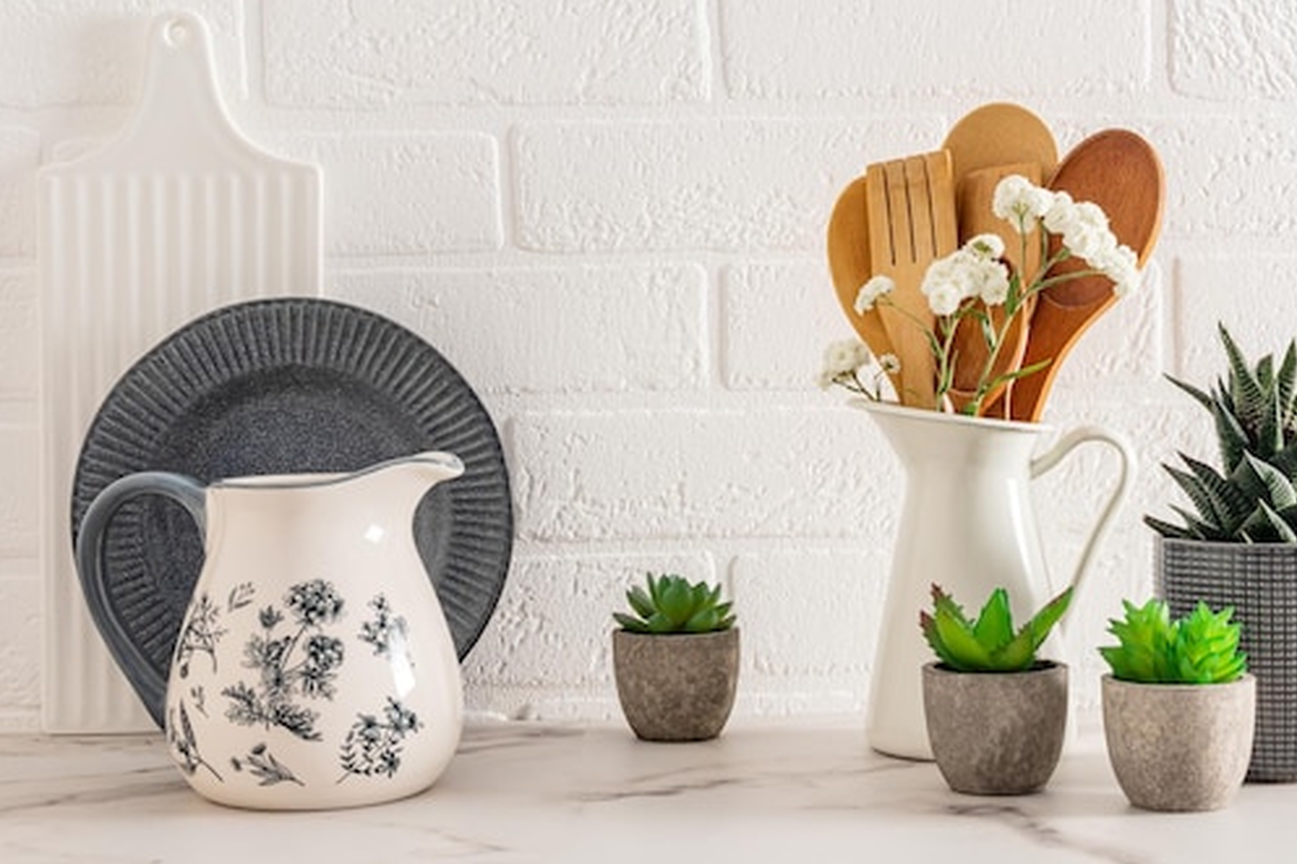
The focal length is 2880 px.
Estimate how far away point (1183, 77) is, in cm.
150.0
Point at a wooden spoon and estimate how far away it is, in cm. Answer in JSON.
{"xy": [974, 215], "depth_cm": 142.1}
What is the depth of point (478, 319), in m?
1.487
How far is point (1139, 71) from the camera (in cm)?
149.9
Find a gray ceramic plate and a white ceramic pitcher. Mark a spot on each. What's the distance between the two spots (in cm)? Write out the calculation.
Gray ceramic plate: at (290, 429), depth ≈ 145.1 cm
White ceramic pitcher: at (301, 638), depth ≈ 126.6 cm
Offset across the image ≈ 9.5 cm
Depth offset = 145.1 - 126.6 = 18.5 cm
Straight-line distance = sqrt(offset across the image^2 + depth offset^2) = sqrt(9.5^2 + 18.5^2) = 20.8 cm
